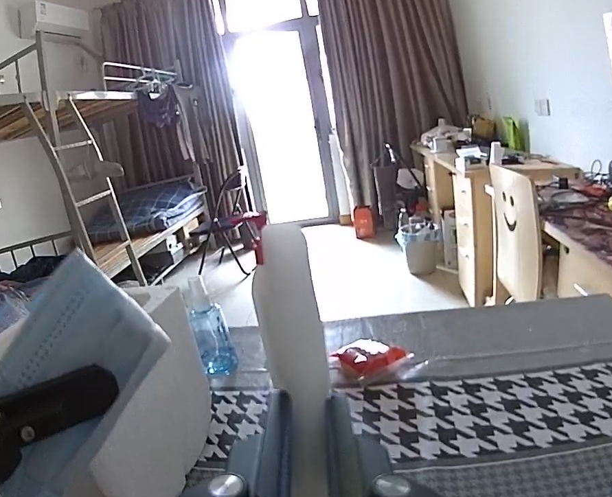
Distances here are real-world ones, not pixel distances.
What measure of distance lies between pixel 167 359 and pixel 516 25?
8.437 ft

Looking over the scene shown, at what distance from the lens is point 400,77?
3.529 meters

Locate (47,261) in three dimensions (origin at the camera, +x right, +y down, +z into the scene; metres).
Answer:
(-1.307, 0.030, 1.851)

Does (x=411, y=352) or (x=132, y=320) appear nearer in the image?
(x=132, y=320)

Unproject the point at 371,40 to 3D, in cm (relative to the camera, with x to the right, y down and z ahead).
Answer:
(57.7, -189.2, 345.4)

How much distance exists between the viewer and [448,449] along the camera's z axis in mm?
328

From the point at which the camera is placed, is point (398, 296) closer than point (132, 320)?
No

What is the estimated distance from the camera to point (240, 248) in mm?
3629

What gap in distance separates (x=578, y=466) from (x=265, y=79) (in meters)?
4.043

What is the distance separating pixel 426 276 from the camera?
2.604m

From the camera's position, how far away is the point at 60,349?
4.88 inches

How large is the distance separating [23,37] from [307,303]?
12.768 feet

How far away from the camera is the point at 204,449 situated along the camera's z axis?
0.379 metres

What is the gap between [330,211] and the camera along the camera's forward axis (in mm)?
4115

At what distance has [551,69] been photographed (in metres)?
1.716

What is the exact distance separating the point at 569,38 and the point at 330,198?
2.841m

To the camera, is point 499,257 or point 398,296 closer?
point 499,257

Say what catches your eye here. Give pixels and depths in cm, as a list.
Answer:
- foam box (163, 400): 31.8 cm
- masks (80, 331): 12.9 cm
- houndstooth cloth (513, 400): 36.9 cm
- white foam strip (290, 325): 12.9 cm
- red packet (365, 359): 45.4 cm
- blue bottle (211, 331): 50.3 cm
